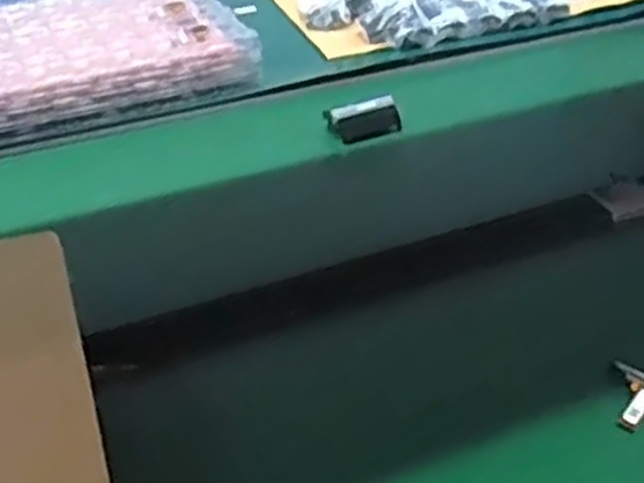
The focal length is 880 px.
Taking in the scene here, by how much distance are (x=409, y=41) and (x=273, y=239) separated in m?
0.347

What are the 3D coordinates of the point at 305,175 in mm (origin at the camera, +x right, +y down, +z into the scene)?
(-15, -66, 856)

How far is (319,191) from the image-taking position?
861mm

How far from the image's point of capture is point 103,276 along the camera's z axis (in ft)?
2.546

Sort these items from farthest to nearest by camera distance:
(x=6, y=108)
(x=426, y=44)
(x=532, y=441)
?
(x=426, y=44) → (x=6, y=108) → (x=532, y=441)

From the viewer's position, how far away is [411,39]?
41.26 inches

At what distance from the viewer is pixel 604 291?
778 millimetres

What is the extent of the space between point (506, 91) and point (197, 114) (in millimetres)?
388

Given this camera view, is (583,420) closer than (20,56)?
Yes

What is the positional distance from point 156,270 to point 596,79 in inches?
24.68

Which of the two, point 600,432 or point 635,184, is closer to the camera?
point 600,432

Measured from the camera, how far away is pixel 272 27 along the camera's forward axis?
3.635ft

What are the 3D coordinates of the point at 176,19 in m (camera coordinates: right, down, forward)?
(-0.171, -0.262, 1.023)

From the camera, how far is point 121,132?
36.45 inches

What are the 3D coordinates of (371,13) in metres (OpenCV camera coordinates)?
(0.062, -0.283, 1.065)

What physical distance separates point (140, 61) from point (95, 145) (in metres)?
0.100

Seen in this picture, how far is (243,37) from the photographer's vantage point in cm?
95.6

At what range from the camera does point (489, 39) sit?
1068mm

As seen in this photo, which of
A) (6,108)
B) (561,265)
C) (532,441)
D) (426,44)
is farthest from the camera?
(426,44)

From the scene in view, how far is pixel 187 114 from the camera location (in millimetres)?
966

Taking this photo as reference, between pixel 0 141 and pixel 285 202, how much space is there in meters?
0.285

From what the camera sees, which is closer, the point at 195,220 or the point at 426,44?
the point at 195,220

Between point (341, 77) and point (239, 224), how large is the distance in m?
0.281
